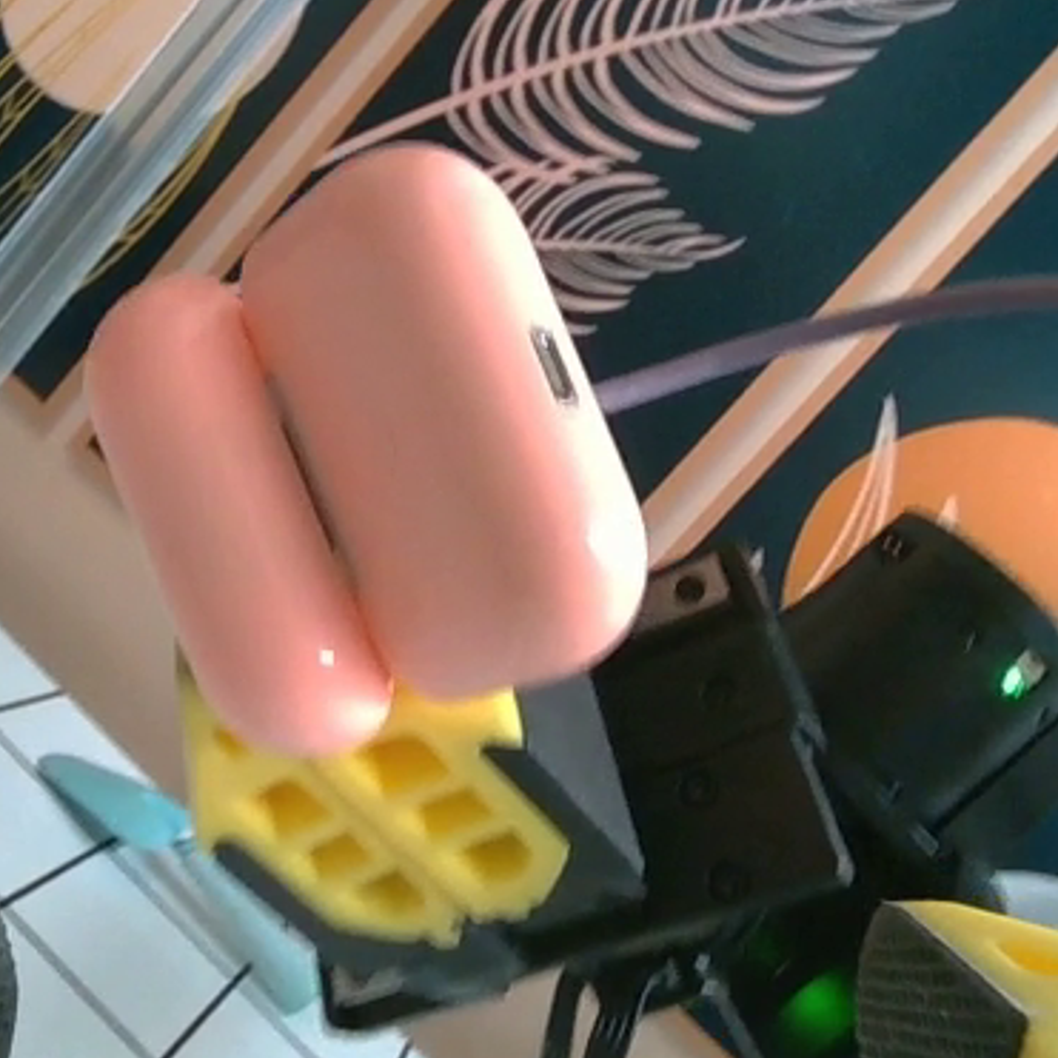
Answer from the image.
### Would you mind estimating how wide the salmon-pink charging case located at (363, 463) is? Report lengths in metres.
0.051 metres.

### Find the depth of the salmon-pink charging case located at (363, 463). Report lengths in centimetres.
11.8 centimetres.

